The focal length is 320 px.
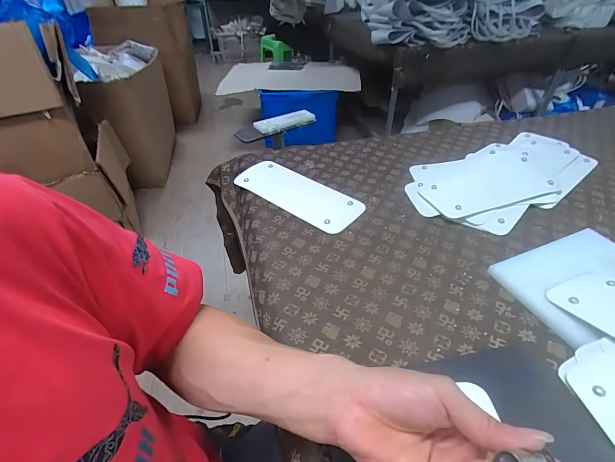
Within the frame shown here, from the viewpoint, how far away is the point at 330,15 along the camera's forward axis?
7.945ft

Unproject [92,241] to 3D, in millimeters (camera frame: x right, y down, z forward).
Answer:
(-158, 8, 239)

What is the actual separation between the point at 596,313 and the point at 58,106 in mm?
1425

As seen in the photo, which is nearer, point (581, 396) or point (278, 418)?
point (278, 418)

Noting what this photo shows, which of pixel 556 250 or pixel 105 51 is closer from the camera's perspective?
pixel 556 250

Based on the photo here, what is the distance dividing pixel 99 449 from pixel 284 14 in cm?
257.7

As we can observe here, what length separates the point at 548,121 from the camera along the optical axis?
3.068 ft

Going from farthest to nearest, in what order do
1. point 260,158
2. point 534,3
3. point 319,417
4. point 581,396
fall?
point 534,3, point 260,158, point 581,396, point 319,417

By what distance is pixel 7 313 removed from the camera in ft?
0.575

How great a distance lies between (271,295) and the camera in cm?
50.2

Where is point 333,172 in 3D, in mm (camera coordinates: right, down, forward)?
(62, -138, 768)

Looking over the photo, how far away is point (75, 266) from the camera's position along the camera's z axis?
0.217m

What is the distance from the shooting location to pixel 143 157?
172.5cm

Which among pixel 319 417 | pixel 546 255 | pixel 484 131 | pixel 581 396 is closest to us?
pixel 319 417

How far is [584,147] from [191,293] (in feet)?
3.289

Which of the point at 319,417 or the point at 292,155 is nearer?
the point at 319,417

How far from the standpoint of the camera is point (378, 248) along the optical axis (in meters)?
0.580

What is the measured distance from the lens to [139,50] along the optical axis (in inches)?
69.97

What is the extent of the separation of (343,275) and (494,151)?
1.800ft

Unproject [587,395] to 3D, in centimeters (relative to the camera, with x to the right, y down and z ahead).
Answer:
(32.0, 18.8, 37.1)

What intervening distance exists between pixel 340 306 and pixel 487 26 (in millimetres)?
2167

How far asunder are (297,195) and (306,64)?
2210 mm

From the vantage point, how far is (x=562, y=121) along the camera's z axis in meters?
0.959
